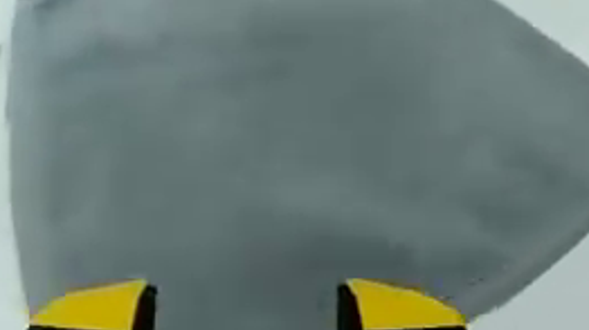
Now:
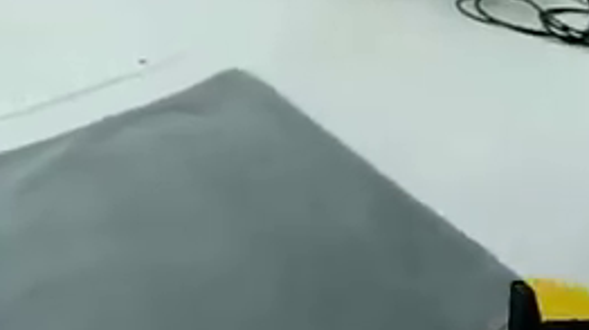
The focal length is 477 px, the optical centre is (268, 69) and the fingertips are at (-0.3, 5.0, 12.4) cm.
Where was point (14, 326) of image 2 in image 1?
[156, 123]
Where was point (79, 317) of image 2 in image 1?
[236, 112]
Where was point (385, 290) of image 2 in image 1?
[542, 110]
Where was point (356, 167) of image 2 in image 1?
[495, 9]
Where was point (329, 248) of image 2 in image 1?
[484, 68]
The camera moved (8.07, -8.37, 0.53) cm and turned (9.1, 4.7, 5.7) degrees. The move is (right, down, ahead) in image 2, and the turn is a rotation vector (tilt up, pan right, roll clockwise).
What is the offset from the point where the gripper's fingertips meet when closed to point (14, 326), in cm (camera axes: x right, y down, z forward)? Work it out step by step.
In image 1: (156, 123)
Lens distortion: too large to triangulate
Estimated depth ≈ 23.1 cm
Right of the camera ≈ -15.6 cm
Down from the camera ≈ 15.8 cm
Offset = (right, down, depth) - fingertips = (-15.6, 15.8, 23.1) - (-0.3, 5.0, 12.4) = (-15.3, 10.8, 10.7) cm
Between the fingers? no
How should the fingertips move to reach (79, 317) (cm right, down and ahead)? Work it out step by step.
In image 1: (236, 112)
Lens distortion: too large to triangulate
Estimated depth ≈ 24.4 cm
Right of the camera ≈ -11.4 cm
Down from the camera ≈ 15.0 cm
Offset = (right, down, depth) - fingertips = (-11.4, 15.0, 24.4) - (-0.3, 5.0, 12.4) = (-11.1, 10.0, 12.0) cm
Between the fingers? no
